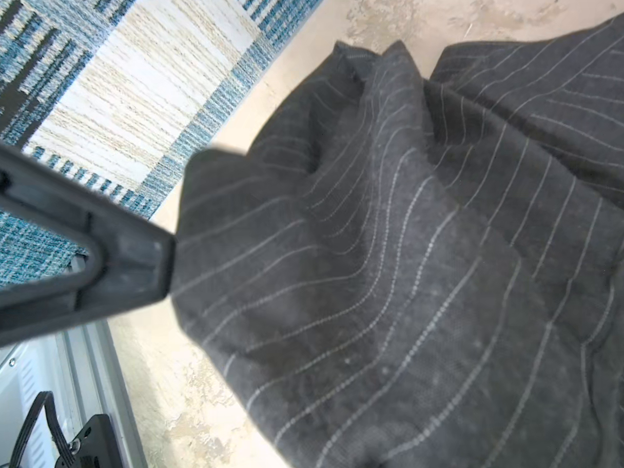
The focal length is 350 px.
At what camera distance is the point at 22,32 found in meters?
0.380

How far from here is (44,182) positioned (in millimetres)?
74

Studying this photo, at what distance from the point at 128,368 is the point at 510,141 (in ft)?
1.297

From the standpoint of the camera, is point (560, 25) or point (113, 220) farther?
point (560, 25)

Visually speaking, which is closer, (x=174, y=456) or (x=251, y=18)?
(x=174, y=456)

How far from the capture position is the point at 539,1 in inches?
9.54

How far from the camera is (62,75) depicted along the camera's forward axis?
409 mm

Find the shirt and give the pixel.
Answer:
(421,294)

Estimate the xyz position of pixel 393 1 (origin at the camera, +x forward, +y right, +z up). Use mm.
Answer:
(334, 81, 209)

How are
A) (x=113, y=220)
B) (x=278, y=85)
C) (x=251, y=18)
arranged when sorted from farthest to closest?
(x=251, y=18) → (x=278, y=85) → (x=113, y=220)

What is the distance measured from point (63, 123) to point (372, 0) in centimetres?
35.0

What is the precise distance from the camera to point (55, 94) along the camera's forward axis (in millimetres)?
416

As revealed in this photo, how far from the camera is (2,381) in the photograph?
510mm

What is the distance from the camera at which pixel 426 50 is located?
0.292 meters

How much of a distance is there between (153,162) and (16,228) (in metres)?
0.158

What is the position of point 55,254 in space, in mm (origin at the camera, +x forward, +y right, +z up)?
(506, -316, -27)

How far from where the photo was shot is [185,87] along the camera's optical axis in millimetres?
466
